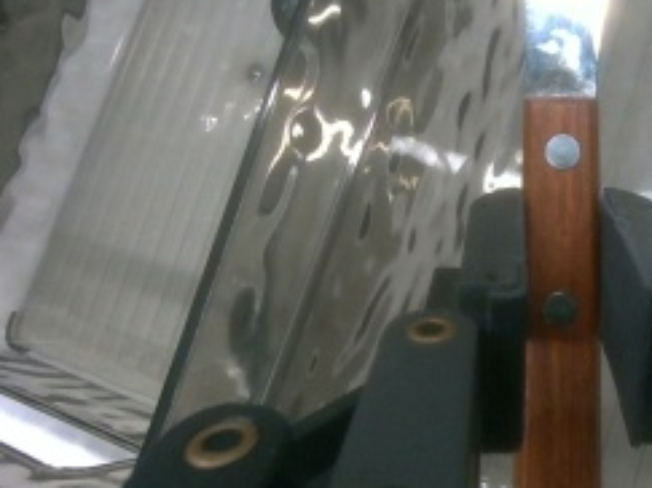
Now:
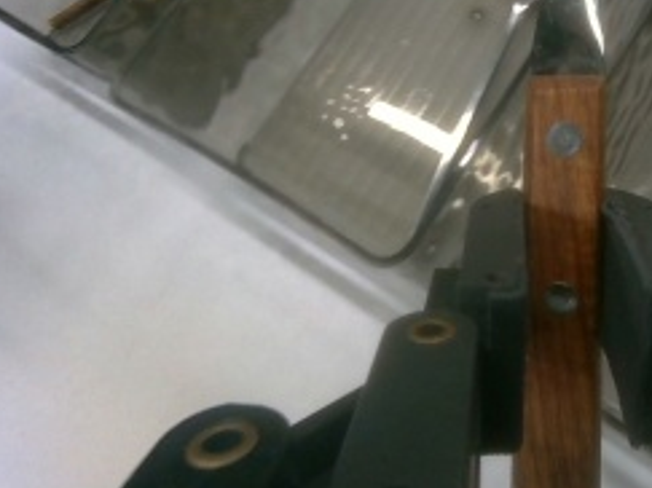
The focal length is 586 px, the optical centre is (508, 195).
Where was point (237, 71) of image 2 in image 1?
out of view
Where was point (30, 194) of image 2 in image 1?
out of view
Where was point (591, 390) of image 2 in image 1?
on the gripper
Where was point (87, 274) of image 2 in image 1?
out of view
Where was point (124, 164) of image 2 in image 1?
out of view
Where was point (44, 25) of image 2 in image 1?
out of view
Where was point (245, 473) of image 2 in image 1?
on the gripper
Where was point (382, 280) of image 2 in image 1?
hidden
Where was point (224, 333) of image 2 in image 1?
out of view
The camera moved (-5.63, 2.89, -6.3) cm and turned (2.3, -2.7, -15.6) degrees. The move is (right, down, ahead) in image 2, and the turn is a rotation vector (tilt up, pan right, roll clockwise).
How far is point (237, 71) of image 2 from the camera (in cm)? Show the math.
In image 1: out of view, so can't triangulate
Depth by eye ≈ 32.1 cm
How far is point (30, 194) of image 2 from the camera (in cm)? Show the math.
In image 1: out of view, so can't triangulate
Depth by eye ≈ 32.5 cm
